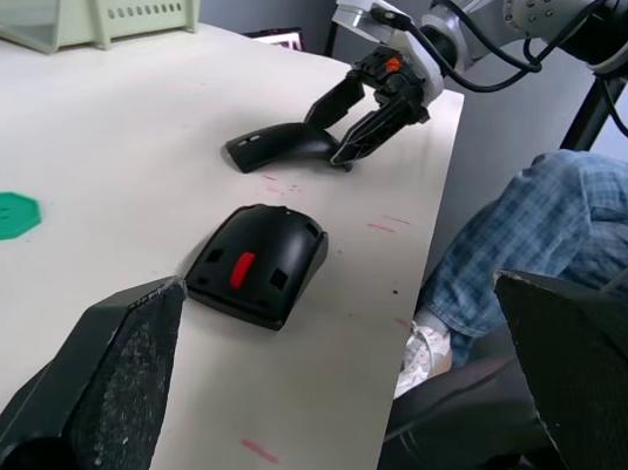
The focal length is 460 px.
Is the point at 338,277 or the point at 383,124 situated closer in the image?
the point at 338,277

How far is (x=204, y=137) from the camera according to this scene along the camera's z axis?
0.408m

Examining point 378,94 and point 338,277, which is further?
point 378,94

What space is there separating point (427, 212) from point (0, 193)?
296mm

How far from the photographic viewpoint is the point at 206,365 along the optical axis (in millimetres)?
204

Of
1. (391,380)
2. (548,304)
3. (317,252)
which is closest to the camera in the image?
(548,304)

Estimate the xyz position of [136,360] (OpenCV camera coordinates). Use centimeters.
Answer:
(-2.9, 2.1, 7.4)

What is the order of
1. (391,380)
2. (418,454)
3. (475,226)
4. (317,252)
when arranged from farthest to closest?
(475,226) → (418,454) → (317,252) → (391,380)

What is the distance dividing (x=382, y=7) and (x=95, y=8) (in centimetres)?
36.0

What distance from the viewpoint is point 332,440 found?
18.5cm

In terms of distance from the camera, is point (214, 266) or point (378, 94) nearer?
point (214, 266)

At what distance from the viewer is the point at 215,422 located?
18.0 centimetres

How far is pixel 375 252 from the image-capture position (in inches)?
12.14

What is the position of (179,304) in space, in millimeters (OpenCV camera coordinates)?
(-29, 15, 100)

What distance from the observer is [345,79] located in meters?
0.424

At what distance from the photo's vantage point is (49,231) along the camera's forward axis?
0.842 ft

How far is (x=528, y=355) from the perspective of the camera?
0.092 metres

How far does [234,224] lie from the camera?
10.03 inches

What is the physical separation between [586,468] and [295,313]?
180 millimetres

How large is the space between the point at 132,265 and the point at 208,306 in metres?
0.054

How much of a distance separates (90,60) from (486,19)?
0.424 metres

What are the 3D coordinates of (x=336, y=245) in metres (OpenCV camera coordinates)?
(0.015, 0.007, 0.307)
